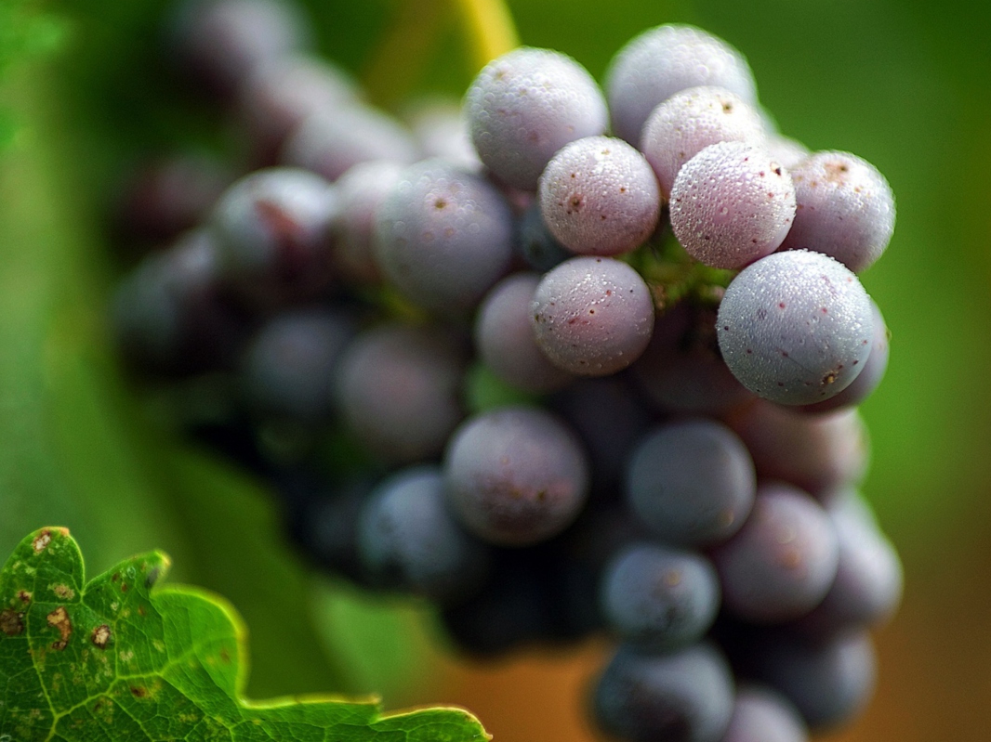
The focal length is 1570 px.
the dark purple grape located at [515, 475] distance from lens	6 in.
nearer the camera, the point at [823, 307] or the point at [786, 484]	The point at [823, 307].
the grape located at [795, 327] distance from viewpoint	5 in.
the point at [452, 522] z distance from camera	7 in.
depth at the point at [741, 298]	5 in.
